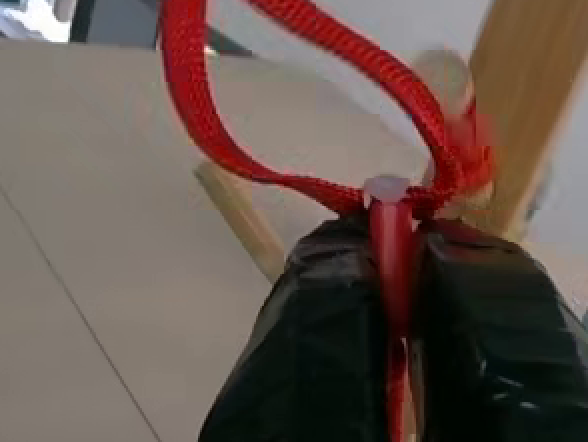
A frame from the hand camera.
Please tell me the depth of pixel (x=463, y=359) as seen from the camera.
2.7 inches.

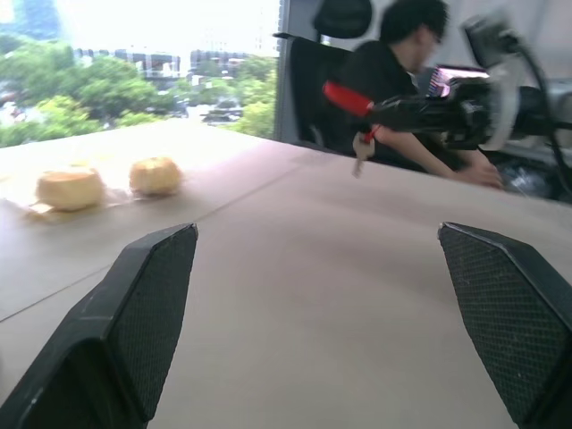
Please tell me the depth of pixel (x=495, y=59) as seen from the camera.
11.8 inches.

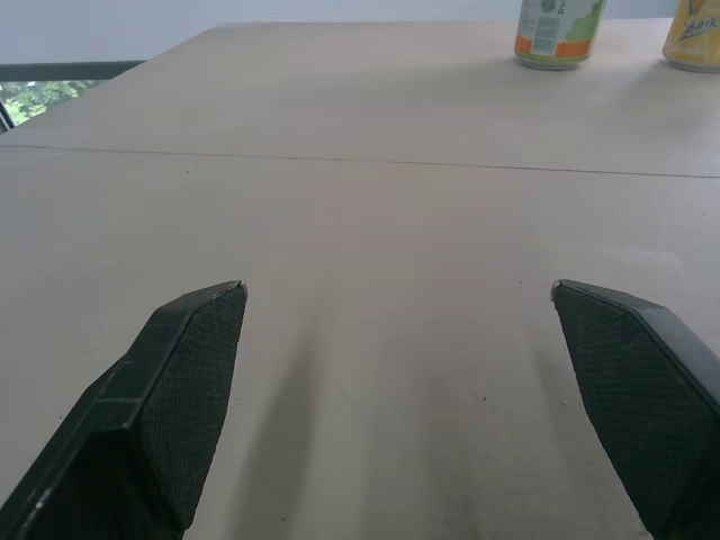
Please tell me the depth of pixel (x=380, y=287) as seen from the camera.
6.6 inches.

